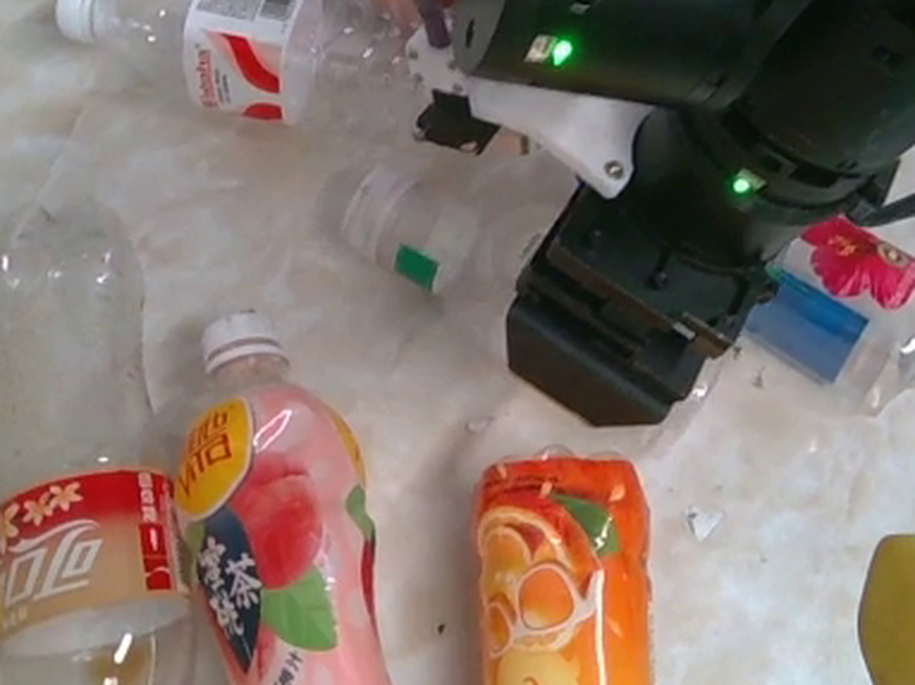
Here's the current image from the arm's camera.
**If the pink bottle @ <271, 588> were shoved to the left across the picture, would it head toward the edge or the middle?**
the edge

**If the aim is to nudge the orange bottle @ <565, 633> so it ends up nearer the pink bottle @ <271, 588>, should the gripper contact the orange bottle @ <565, 633> on its left or right side from the camera's perspective?**
right

